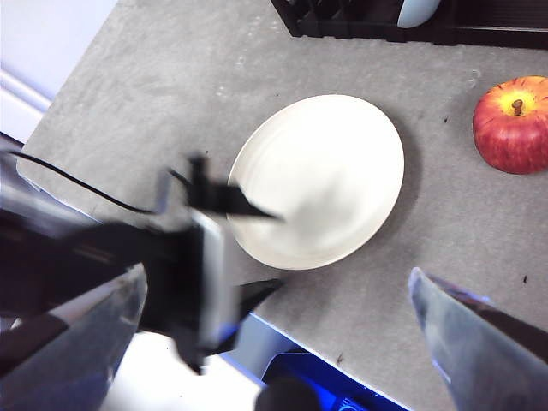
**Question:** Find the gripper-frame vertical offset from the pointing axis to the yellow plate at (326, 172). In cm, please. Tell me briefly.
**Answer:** Move the gripper 5 cm down.

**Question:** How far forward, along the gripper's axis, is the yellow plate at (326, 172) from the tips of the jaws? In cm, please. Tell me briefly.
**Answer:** The yellow plate is 29 cm ahead.

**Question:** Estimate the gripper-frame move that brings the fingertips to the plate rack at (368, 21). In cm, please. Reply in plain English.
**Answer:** 10 cm right, 11 cm up and 38 cm forward, relative to the hand.

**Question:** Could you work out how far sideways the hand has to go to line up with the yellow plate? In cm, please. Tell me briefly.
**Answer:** Approximately 5 cm right.

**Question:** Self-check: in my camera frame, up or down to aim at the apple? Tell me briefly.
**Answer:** Needs to go up.

